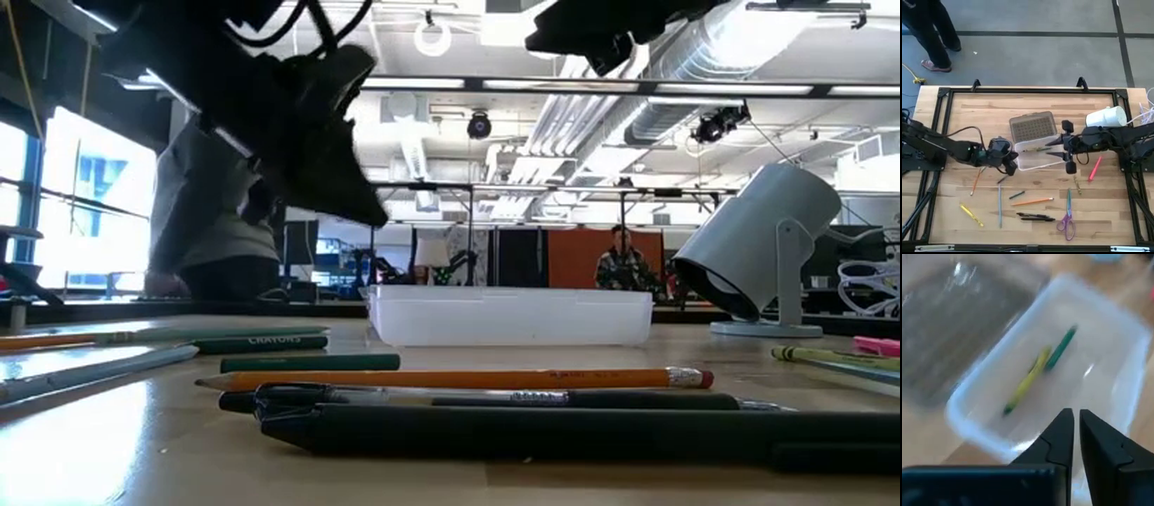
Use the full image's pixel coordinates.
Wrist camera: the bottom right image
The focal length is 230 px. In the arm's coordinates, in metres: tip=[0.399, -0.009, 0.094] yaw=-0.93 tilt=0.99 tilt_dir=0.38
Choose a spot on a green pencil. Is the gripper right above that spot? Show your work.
Green pencil: pixel (1061, 348)
Going straight down, the gripper lands at: (1029, 466)
Gap right in the picture ≈ 0.025 m
Gap up in the picture ≈ 0.127 m
Picture right, in the arm's axes = (cos(yaw), sin(yaw)) = (cos(-0.93), sin(-0.93)) = (0.598, -0.802)
Picture up, in the arm's axes = (-sin(yaw), cos(yaw)) = (0.802, 0.598)
Move = gap right * picture right + gap up * picture up = 0.025 * (0.598, -0.802) + 0.127 * (0.802, 0.598) = (0.117, 0.056) m
Goal = tip + move = (0.399, -0.009) + (0.117, 0.056) = (0.516, 0.047) m
Distance to move = sqrt(0.117^2 + 0.056^2) = 0.130 m
Lined up (within 0.02 m)? 0.130 >= 0.02, so no
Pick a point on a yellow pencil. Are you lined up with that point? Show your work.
Yellow pencil: pixel (1027, 380)
Going straight down, the gripper lands at: (1029, 466)
Gap right in the picture ≈ -0.009 m
Gap up in the picture ≈ 0.078 m
Picture right, in the arm's axes = (cos(yaw), sin(yaw)) = (cos(-0.93), sin(-0.93)) = (0.598, -0.802)
Picture up, in the arm's axes = (-sin(yaw), cos(yaw)) = (0.802, 0.598)
Move = gap right * picture right + gap up * picture up = -0.009 * (0.598, -0.802) + 0.078 * (0.802, 0.598) = (0.057, 0.054) m
Goal = tip + move = (0.399, -0.009) + (0.057, 0.054) = (0.456, 0.045) m
Distance to move = sqrt(0.057^2 + 0.054^2) = 0.079 m
Lined up (within 0.02 m)? 0.079 >= 0.02, so no
